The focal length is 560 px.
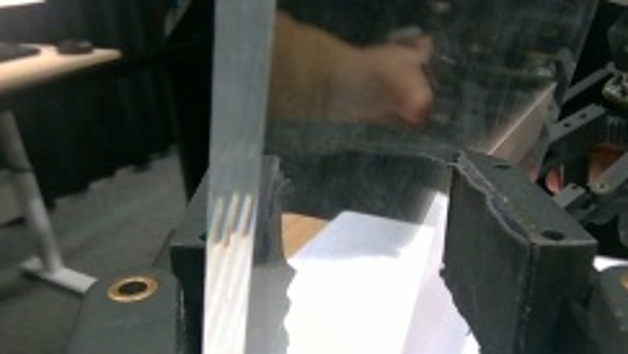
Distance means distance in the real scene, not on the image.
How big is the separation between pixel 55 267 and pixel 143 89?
116.1cm

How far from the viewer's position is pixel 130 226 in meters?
2.215

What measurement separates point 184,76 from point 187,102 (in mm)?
68

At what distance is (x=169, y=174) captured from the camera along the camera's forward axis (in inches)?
108.15

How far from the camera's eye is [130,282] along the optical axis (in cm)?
7.6

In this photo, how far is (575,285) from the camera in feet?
0.254

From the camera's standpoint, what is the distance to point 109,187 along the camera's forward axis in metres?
2.617

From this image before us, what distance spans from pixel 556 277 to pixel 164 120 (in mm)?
2921

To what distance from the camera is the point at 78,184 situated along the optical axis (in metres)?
2.501

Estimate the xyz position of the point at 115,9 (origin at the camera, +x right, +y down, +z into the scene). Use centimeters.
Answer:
(-88.6, -74.4, 257.0)

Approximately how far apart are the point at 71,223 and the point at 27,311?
2.074 ft

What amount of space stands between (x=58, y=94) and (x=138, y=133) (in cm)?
154.9

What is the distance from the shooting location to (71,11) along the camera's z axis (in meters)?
2.388

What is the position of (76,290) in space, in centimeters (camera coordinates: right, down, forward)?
(-75.2, 36.1, 176.1)

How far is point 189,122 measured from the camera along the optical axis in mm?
1549

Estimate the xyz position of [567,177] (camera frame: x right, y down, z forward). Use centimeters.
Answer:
(13.7, 0.0, 30.2)

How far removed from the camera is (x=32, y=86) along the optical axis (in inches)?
46.25

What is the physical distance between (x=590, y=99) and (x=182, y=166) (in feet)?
4.594
